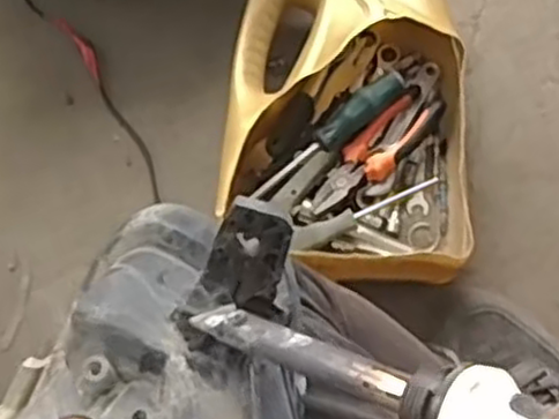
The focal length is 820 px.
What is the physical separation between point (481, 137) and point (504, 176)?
1.69 inches

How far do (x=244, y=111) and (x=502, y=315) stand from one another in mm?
276

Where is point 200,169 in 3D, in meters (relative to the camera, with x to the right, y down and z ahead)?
(-0.072, -0.039, 0.769)

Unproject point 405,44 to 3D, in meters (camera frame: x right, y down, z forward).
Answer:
(0.123, -0.160, 0.773)

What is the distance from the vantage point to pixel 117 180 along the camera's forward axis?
0.771 metres

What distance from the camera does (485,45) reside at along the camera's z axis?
0.790 meters

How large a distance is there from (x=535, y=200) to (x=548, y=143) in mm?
58

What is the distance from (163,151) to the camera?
776mm

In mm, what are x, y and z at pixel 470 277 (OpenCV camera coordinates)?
(172, 60, 730)

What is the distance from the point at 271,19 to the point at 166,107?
136mm

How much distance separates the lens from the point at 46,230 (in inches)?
30.03

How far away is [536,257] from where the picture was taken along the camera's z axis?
28.67 inches

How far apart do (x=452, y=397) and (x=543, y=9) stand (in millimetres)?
668

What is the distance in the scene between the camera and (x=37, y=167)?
78.0cm

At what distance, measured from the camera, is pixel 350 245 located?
72.9 cm

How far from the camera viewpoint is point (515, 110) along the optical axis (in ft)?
2.511

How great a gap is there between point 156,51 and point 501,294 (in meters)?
0.401

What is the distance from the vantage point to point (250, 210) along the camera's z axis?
0.281 meters
